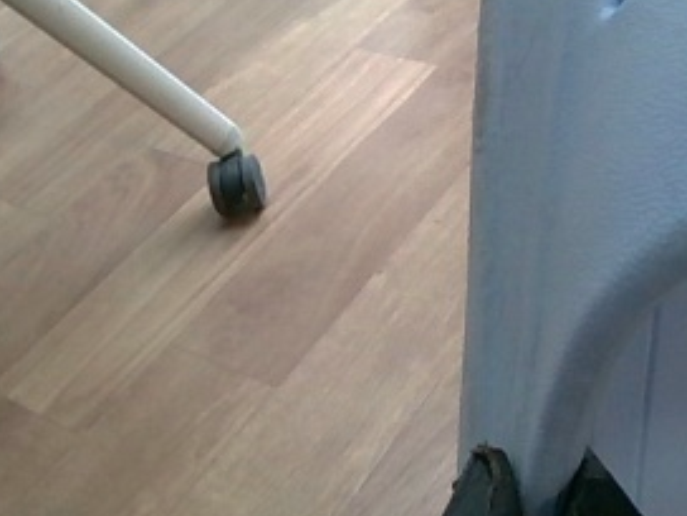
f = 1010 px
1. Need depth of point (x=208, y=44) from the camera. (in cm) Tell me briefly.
Maybe 123.0cm.
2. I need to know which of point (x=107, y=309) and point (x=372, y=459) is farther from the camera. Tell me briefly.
Point (x=107, y=309) is the more distant one.
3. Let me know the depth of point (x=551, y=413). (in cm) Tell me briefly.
Estimated at 8.0cm.
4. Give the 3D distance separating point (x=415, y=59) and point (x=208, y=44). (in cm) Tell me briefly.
Looks like 27.5cm.
